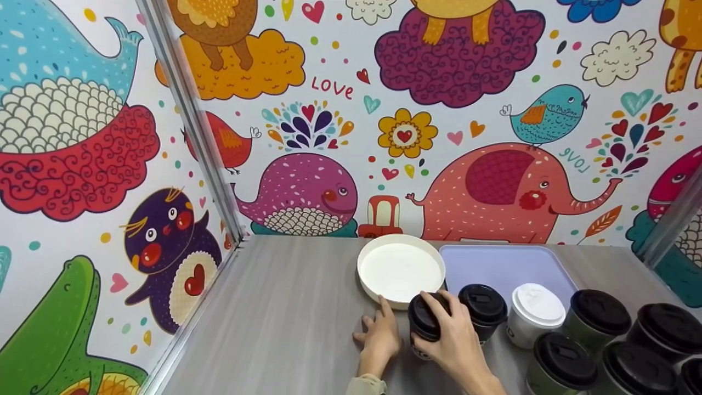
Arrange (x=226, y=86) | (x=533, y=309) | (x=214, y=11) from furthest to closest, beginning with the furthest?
(x=226, y=86), (x=214, y=11), (x=533, y=309)

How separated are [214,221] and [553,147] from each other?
92.4 centimetres

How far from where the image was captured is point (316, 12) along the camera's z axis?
1.884 feet

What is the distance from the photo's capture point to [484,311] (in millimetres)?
539

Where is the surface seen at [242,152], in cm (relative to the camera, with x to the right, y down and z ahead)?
(-30.0, -10.9, 78.3)

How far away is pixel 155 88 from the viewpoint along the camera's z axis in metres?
0.624

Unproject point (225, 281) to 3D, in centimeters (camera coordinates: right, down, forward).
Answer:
(-34.5, 24.4, 78.4)

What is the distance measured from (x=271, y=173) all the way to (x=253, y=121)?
154mm

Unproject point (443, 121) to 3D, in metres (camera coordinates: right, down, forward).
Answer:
(0.215, -0.167, 0.669)

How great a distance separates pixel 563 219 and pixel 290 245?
776 millimetres

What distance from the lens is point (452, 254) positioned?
790mm

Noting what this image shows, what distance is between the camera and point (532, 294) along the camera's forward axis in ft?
1.833

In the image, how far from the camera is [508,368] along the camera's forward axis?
559 mm

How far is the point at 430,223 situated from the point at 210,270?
26.13 inches

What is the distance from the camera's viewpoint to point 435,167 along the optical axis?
2.417ft

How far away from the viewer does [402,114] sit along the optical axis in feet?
2.210

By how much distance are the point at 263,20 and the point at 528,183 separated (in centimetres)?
72.9

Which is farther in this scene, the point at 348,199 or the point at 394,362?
the point at 348,199

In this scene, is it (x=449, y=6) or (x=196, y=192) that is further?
(x=196, y=192)

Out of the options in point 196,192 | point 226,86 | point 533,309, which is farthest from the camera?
point 196,192

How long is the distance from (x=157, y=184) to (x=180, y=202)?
3.38 inches

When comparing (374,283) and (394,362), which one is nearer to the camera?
(394,362)

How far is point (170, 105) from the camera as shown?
0.669m
